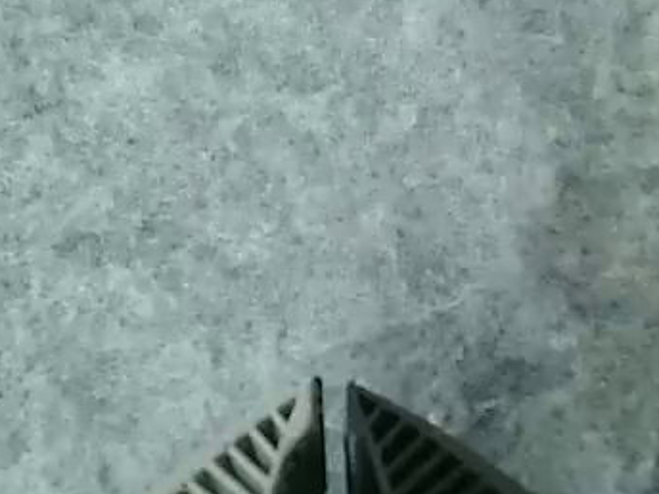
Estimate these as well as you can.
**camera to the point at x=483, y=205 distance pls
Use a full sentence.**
The range from the camera to the point at x=483, y=205 is 0.147 m.

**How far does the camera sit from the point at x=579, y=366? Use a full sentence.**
The point at x=579, y=366 lies at roughly 0.140 m from the camera.

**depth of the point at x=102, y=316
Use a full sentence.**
The camera depth at the point at x=102, y=316 is 0.152 m.

